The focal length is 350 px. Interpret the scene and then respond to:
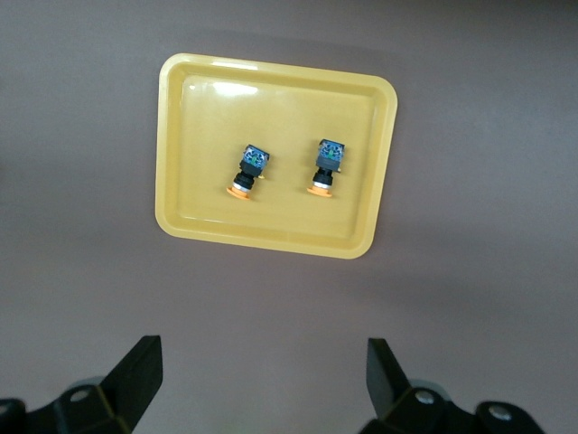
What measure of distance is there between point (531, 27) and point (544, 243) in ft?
1.03

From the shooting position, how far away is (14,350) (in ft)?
2.08

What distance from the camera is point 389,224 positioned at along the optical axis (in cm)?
54.8

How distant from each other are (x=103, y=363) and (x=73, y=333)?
0.08 metres

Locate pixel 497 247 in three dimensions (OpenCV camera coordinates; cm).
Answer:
(32.4, 4.5, 54.7)

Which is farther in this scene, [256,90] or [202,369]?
[202,369]

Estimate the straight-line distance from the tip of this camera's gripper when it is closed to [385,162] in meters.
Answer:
0.39

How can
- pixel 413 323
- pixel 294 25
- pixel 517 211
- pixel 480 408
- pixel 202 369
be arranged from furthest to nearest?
1. pixel 202 369
2. pixel 413 323
3. pixel 517 211
4. pixel 294 25
5. pixel 480 408

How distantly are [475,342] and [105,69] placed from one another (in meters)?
0.73

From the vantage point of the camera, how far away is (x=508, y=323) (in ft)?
1.89

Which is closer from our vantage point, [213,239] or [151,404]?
[213,239]

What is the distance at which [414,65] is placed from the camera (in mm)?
494

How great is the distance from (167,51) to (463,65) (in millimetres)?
426

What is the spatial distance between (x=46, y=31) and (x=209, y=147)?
0.948 feet

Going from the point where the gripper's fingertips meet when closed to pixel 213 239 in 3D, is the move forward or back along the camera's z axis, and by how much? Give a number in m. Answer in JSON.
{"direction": "forward", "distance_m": 0.377}

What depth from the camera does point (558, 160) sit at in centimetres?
51.3

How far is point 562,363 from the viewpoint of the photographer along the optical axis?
58.6 cm

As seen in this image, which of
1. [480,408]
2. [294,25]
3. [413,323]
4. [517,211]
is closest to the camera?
[480,408]

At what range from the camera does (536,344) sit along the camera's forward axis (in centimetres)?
58.1

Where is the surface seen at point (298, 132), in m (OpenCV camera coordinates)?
(0.011, -0.129, 0.525)

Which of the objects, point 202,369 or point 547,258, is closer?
point 547,258

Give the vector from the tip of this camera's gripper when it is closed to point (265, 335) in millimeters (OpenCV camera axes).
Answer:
(-35, 143, 439)

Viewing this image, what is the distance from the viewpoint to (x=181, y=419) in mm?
653

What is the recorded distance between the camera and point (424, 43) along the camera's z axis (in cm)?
48.7

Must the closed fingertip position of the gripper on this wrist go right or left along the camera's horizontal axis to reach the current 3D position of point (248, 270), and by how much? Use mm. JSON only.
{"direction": "left", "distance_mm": 59}

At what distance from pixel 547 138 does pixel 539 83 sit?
0.08 meters

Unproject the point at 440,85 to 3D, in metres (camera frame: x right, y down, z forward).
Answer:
(0.214, -0.191, 0.498)
